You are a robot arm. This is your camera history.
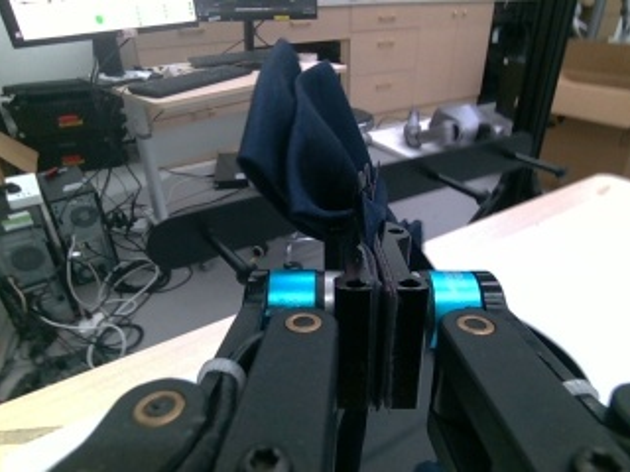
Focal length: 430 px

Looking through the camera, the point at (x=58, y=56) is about 8.1 feet away.
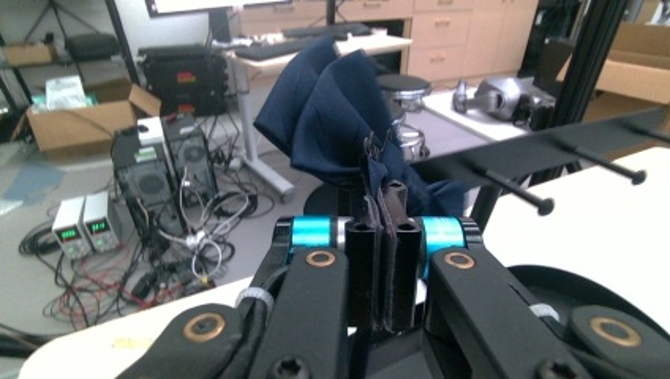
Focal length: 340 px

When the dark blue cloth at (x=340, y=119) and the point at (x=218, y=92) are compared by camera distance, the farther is the point at (x=218, y=92).
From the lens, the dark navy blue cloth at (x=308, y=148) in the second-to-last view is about 0.4 feet away.
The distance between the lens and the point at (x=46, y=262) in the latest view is 4.3 feet.
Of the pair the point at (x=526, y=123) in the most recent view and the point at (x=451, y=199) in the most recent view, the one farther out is the point at (x=526, y=123) in the most recent view.
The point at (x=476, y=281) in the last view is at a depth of 0.2 feet.
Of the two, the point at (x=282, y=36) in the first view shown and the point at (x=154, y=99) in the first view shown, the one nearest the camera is the point at (x=154, y=99) in the first view shown.
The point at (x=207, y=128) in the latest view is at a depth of 7.6 feet.
